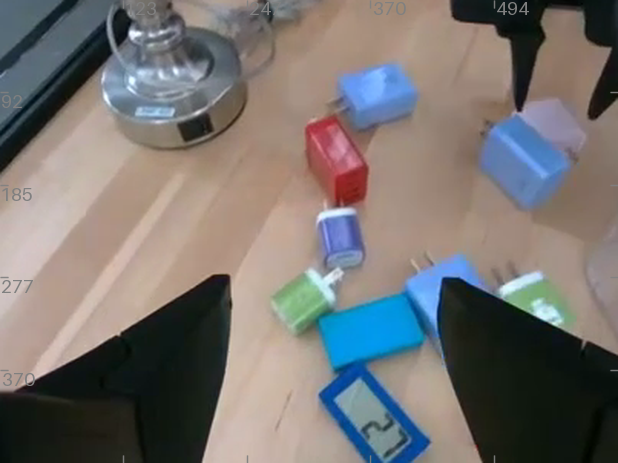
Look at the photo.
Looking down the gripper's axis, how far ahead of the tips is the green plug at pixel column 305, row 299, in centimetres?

about 19 cm

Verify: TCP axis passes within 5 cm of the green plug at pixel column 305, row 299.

nope

